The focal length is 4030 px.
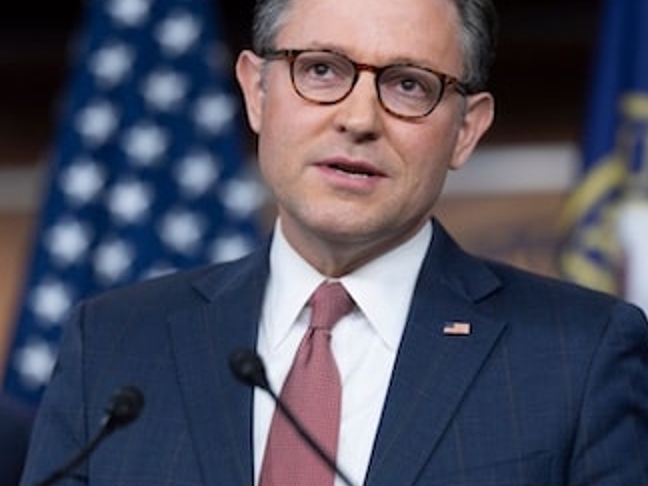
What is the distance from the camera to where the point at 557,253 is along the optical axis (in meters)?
7.35

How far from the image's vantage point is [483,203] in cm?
948

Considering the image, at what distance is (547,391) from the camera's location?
3.93m

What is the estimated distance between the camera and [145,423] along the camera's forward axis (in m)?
4.03

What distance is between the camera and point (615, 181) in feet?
24.3

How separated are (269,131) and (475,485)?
0.49m

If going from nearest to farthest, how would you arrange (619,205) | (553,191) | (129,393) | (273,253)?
(129,393)
(273,253)
(619,205)
(553,191)

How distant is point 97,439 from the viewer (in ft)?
11.7

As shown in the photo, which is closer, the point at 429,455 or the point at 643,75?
the point at 429,455

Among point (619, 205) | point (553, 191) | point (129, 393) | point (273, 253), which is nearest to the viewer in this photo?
point (129, 393)

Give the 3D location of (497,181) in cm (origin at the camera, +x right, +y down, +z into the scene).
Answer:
(41, -15, 949)

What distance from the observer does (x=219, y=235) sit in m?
8.19

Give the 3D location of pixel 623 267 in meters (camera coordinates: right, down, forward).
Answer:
(0.54, 0.04, 7.31)

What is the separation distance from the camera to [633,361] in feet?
13.0

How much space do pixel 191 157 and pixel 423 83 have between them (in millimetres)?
4181

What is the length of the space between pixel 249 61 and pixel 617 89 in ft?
10.6

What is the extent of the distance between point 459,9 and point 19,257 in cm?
597

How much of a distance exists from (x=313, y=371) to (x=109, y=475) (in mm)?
235

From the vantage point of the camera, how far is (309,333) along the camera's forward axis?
13.5 feet

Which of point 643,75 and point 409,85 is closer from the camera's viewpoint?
point 409,85

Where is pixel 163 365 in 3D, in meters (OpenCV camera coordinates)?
(-0.17, 0.13, 4.13)

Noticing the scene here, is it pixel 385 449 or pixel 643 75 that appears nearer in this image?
pixel 385 449

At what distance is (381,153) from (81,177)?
4.26 meters
